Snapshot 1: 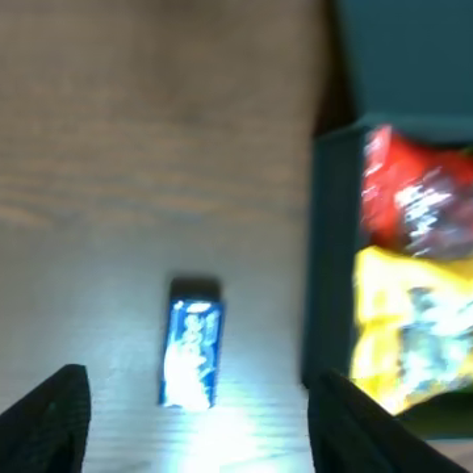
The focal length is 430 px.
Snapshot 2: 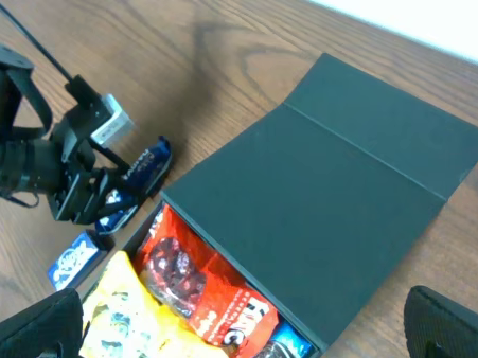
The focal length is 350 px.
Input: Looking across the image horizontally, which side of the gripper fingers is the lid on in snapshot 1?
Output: right
